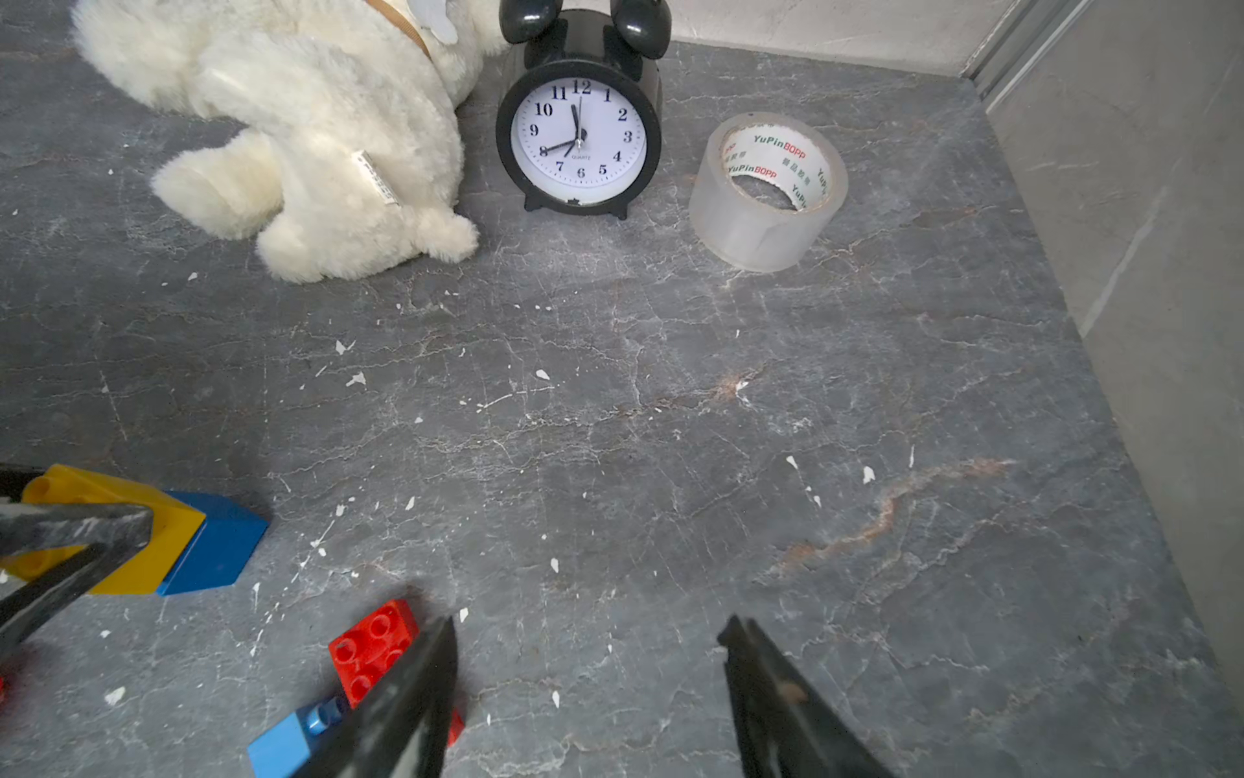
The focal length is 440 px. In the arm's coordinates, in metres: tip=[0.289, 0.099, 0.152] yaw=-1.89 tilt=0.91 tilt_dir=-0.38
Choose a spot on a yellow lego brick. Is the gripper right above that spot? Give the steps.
Yellow lego brick: pixel (170, 539)
Spot straight below the gripper: (580, 622)
Error right in the image ≈ -0.167 m
Error up in the image ≈ 0.028 m
Image right, in the arm's axes = (cos(yaw), sin(yaw)) = (cos(-1.89), sin(-1.89)) = (-0.314, -0.949)
Image up, in the arm's axes = (-sin(yaw), cos(yaw)) = (0.949, -0.314)
Move = error right · image right + error up · image up = -0.167 · (-0.314, -0.949) + 0.028 · (0.949, -0.314) = (0.079, 0.150) m
Goal = tip + move = (0.289, 0.099) + (0.079, 0.150) = (0.368, 0.249) m
Distance to move = √(0.079² + 0.150²) = 0.170 m
Lined up (within 0.02 m)? 0.170 ≥ 0.02, so no
